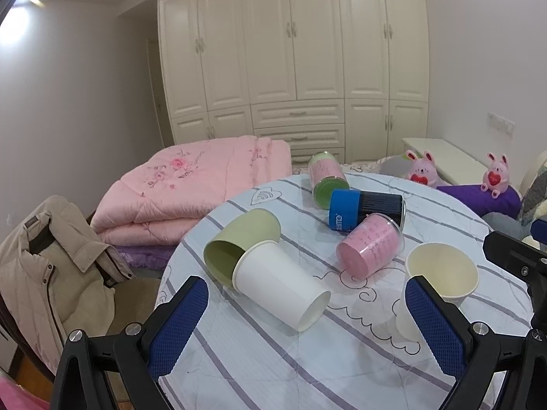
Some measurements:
**Question:** Sweeping sideways from the photo's centre, which direction gets you to the pink cup at (x=376, y=241) before you hit the edge, right or left?
**Answer:** right

**Question:** False or true: from the camera, it is false that the green cup at (x=257, y=225) is left of the pink cup at (x=376, y=241)?
**Answer:** false

